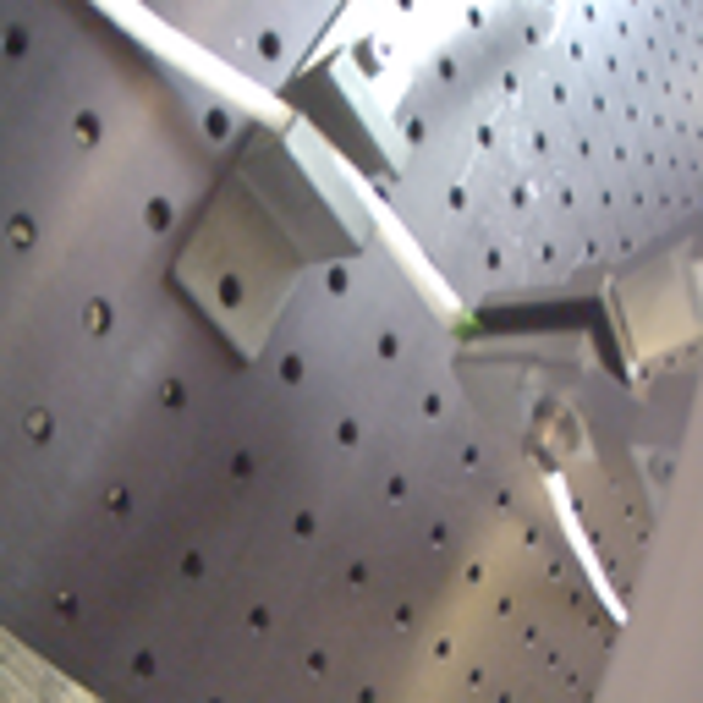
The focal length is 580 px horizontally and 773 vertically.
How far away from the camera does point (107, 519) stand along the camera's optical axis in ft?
0.430

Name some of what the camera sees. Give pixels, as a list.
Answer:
- cable (387, 227)

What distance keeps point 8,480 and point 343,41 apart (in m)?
0.127

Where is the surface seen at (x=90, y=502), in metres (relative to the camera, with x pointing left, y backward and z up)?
(0.065, -0.129, -0.027)

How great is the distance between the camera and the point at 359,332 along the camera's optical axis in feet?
0.565

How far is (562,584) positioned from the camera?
24.3 centimetres

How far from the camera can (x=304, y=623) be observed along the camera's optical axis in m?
0.166

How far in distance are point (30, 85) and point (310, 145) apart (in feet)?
0.222

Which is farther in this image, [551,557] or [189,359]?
[551,557]

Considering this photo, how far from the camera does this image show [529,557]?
22.7 cm

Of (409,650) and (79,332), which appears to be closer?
(79,332)

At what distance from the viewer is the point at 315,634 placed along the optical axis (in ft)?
0.552

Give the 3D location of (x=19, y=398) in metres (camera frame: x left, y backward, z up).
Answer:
(0.078, -0.118, -0.007)

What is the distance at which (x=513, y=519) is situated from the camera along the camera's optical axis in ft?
0.719

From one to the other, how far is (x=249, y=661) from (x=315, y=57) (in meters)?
0.131

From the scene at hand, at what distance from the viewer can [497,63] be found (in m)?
0.202

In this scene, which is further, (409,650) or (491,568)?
(491,568)

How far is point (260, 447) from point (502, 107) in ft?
0.426
